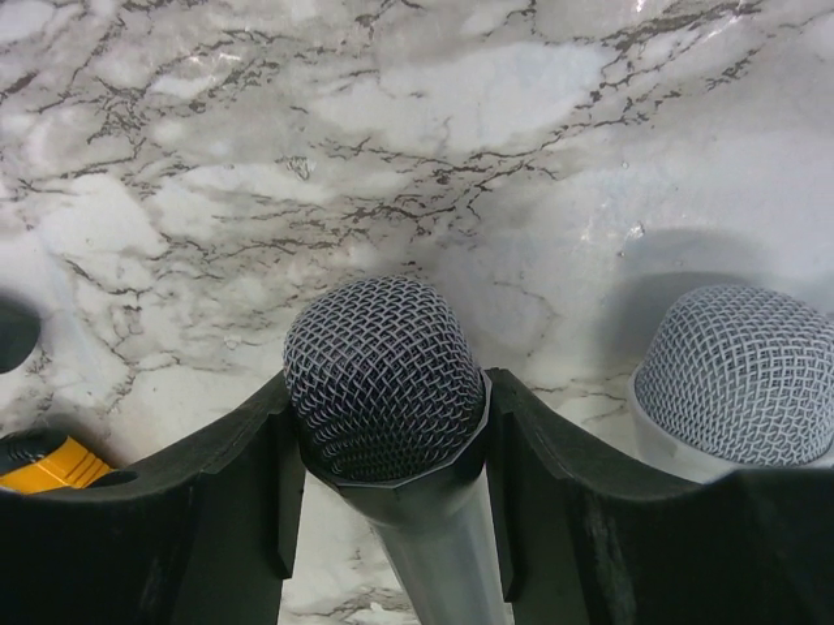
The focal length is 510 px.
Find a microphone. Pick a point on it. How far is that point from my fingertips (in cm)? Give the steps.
Where the fingertips would meet: pixel (399, 383), depth: about 14.9 cm
Microphone: pixel (388, 389), depth: about 11.1 cm
Forward = object depth - fingertip depth = 11.1 - 14.9 = -3.8 cm
Right of the fingertips: about -0.1 cm
Down from the fingertips: about -0.3 cm
Straight-line distance = sqrt(forward^2 + right^2 + down^2) = sqrt((-3.8)^2 + (-0.1)^2 + (-0.3)^2) = 3.8 cm
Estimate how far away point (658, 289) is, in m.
0.151
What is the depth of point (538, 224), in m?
0.147
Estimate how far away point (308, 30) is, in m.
0.132
